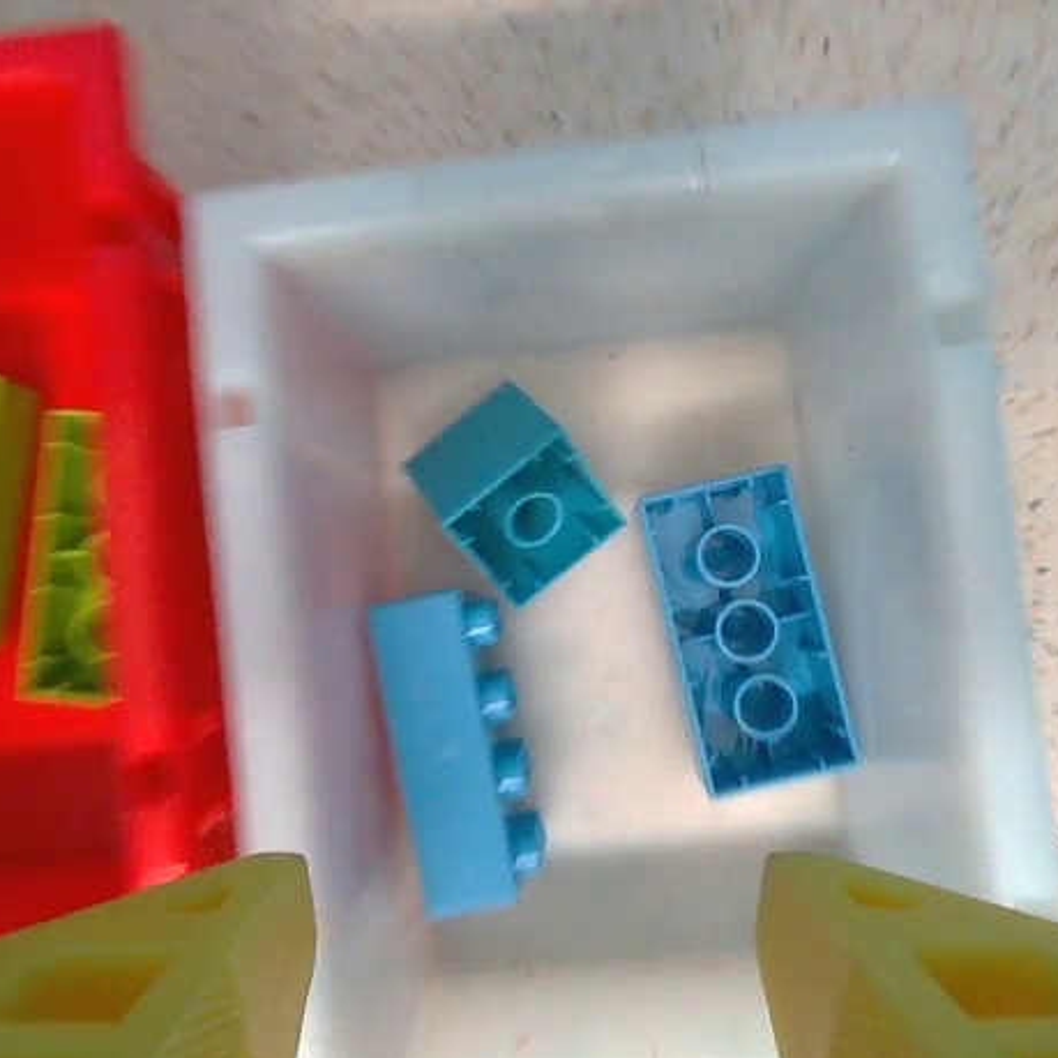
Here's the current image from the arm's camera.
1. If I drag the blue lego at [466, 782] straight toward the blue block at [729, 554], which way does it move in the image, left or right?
right
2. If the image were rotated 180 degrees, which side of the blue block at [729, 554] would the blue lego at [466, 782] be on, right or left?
right
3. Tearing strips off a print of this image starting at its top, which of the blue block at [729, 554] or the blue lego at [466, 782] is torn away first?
the blue block
